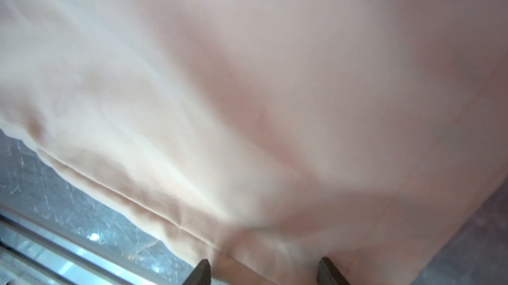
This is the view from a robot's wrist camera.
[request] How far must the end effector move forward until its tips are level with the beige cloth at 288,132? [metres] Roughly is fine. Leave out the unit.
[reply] 0.02
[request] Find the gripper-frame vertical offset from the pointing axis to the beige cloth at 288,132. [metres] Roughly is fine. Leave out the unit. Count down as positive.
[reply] -0.06
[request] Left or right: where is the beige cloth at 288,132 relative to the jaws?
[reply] right
